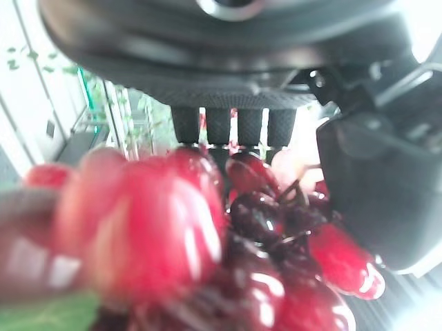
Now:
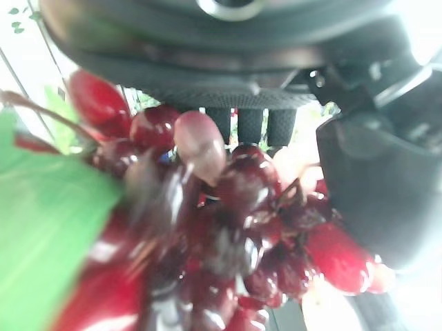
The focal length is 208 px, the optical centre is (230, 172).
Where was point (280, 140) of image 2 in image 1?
on the gripper
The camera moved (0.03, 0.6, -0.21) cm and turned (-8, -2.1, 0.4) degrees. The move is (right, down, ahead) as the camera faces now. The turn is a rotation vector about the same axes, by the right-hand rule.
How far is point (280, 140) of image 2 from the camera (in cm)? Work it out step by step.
In image 1: it moves with the camera, so can't triangulate
Depth by eye: about 12.8 cm
